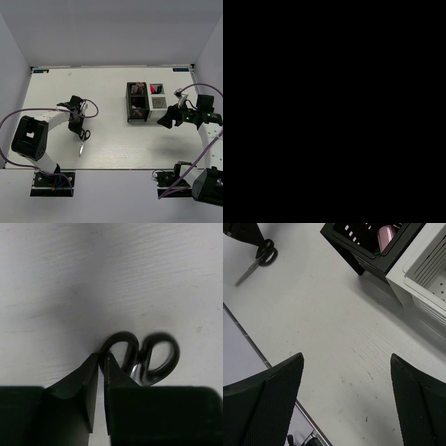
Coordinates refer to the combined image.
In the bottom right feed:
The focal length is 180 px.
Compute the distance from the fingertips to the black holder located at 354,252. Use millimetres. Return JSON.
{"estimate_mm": 122}
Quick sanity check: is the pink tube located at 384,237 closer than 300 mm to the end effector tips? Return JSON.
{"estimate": true}
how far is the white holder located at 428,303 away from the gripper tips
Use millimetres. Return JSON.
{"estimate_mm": 89}
